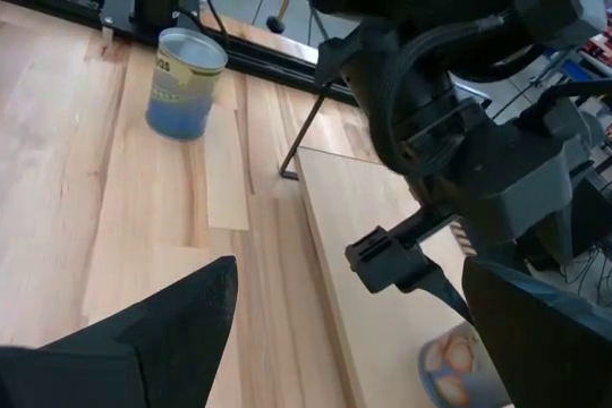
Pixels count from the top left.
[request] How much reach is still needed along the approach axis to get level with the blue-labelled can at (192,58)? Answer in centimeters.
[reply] About 29.7cm.
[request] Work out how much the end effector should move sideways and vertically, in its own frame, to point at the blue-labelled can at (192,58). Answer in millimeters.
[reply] Left: 140mm, up: 65mm.
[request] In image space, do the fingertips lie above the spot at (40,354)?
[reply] Yes.
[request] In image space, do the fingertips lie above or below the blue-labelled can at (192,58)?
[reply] Below.
